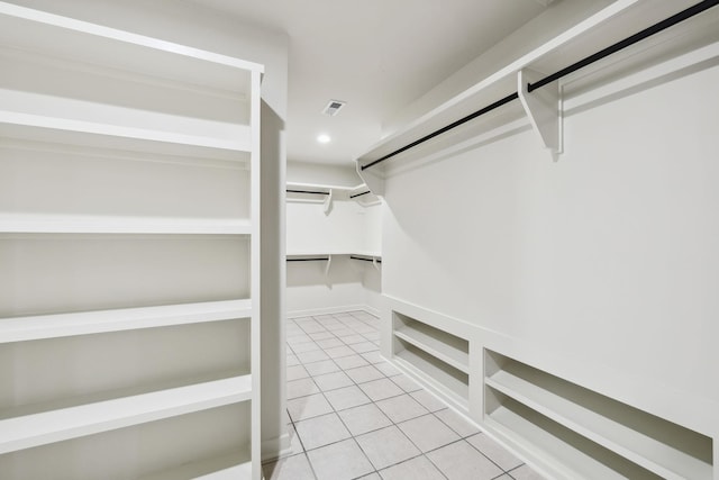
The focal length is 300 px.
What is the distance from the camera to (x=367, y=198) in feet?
16.9

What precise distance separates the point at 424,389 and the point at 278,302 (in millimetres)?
1525

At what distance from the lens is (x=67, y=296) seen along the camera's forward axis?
137 centimetres

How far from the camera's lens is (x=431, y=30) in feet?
6.02

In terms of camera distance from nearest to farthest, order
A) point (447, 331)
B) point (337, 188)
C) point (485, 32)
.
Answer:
1. point (485, 32)
2. point (447, 331)
3. point (337, 188)

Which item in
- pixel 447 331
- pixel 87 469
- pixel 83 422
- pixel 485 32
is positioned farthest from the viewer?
pixel 447 331

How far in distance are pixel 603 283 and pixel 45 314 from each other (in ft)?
8.25

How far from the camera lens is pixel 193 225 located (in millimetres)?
1353

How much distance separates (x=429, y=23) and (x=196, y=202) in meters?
1.69

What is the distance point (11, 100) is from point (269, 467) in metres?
2.15

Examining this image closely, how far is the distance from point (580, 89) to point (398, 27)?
3.47 feet

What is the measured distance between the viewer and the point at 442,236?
2.38 metres

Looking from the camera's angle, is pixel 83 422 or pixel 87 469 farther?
pixel 87 469

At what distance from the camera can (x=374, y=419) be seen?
6.86ft

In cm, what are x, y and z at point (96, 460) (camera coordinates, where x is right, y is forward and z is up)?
(-123, 140, -103)

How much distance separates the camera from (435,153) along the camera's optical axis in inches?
95.8

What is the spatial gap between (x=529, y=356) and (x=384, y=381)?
1361mm

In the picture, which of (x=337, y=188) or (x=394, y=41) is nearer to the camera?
(x=394, y=41)

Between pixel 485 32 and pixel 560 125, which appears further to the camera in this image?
pixel 485 32

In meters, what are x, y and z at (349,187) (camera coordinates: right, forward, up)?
(-0.17, 5.34, 0.94)

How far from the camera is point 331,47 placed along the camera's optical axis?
6.55 ft

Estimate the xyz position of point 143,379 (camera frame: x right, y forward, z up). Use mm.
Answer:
(-1072, 1488, -691)

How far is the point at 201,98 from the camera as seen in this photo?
161 cm
